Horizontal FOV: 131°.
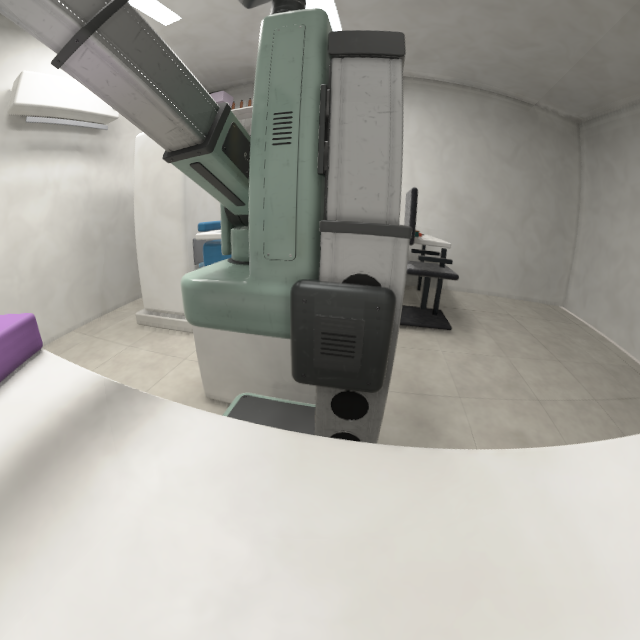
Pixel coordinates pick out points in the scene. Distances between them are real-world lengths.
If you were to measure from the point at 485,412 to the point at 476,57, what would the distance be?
3786 mm

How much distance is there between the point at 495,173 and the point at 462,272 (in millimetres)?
1595

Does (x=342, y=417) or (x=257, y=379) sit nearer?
(x=342, y=417)

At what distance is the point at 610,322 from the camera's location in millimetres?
2262

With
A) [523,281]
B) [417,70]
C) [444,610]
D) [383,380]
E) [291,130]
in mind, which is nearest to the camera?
[444,610]

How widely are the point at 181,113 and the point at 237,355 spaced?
109.5 centimetres

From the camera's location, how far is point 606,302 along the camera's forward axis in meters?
2.359

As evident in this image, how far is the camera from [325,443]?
19.3 cm

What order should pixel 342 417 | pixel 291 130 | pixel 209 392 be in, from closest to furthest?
pixel 291 130
pixel 342 417
pixel 209 392

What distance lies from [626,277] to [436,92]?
3598mm

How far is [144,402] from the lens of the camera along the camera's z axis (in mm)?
216

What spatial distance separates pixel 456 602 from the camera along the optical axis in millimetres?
75

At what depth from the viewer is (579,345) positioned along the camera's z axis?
209.0cm

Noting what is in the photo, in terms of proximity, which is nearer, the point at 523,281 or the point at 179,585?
the point at 179,585

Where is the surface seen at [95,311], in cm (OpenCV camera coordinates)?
(-243.5, -9.2, 234.2)

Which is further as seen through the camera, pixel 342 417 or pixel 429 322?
pixel 429 322

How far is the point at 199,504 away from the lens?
0.133 metres

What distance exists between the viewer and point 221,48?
2.086 meters

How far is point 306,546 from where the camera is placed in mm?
116

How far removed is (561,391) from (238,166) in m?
2.241

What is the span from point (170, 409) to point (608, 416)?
7.612 ft

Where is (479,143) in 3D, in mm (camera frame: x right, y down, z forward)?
(2267, -2509, 2954)

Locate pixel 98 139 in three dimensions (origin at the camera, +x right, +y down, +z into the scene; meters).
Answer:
(-2.336, -1.903, 1.833)
